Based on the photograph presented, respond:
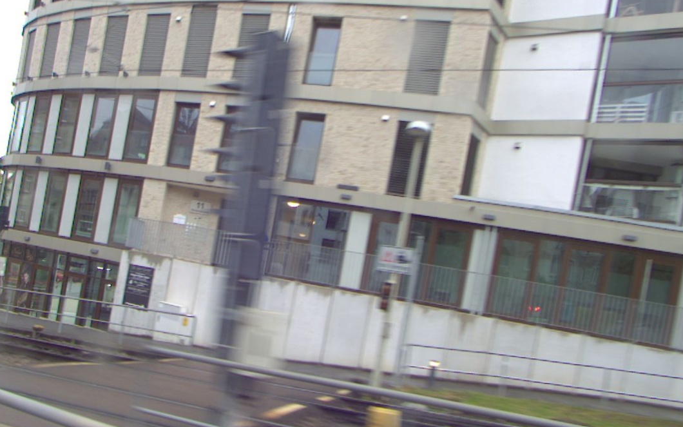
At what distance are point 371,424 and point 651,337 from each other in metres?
8.96

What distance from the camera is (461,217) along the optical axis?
1856 centimetres

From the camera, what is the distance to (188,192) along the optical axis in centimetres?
2101

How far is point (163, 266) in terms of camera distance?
18120 millimetres

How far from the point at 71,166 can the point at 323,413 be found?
16.2 metres

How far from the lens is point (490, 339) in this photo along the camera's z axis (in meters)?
15.9

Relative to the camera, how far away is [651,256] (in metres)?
18.1

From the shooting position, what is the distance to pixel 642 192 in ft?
69.7

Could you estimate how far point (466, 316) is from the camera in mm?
16038

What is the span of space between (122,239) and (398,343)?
36.0 ft

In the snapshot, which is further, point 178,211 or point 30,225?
point 30,225

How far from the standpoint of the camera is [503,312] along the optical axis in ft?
52.5

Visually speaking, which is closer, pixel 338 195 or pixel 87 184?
pixel 338 195

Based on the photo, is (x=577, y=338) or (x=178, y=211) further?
(x=178, y=211)

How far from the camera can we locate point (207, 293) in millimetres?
17506

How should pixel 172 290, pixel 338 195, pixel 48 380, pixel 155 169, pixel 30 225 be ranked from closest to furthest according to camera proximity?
pixel 48 380
pixel 172 290
pixel 338 195
pixel 155 169
pixel 30 225

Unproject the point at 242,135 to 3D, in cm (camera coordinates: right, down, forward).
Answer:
(-76, -57, 492)

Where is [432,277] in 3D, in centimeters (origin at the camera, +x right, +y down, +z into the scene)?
(253, 176, 1861)

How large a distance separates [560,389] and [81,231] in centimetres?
1621

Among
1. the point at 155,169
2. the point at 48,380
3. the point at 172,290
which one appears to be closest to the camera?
the point at 48,380

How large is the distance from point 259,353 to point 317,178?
14965 millimetres

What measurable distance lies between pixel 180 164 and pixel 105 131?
358 cm

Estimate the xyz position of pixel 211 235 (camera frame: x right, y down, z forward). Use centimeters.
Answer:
(-433, 67, 2083)
